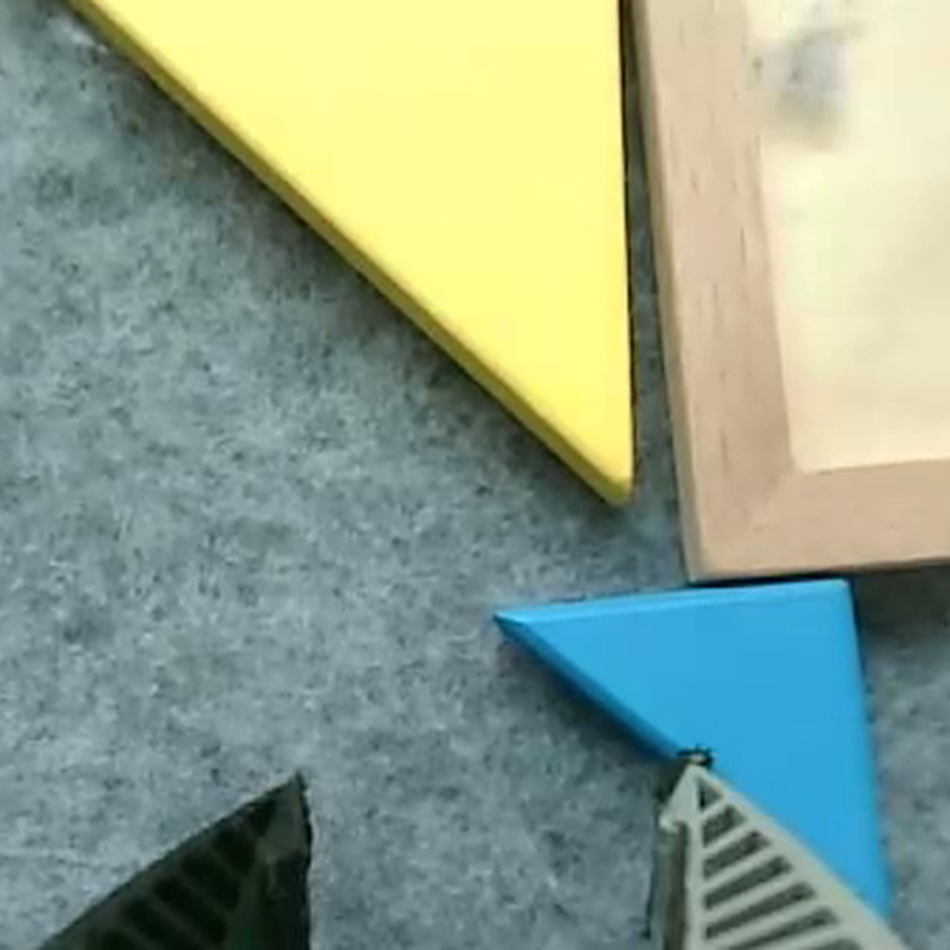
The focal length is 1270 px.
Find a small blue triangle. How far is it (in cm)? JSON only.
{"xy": [747, 674], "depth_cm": 12.0}
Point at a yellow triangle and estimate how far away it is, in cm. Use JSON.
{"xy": [419, 97], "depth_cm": 12.6}
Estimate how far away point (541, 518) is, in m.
0.132
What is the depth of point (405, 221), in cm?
12.5
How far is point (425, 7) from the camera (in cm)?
12.6
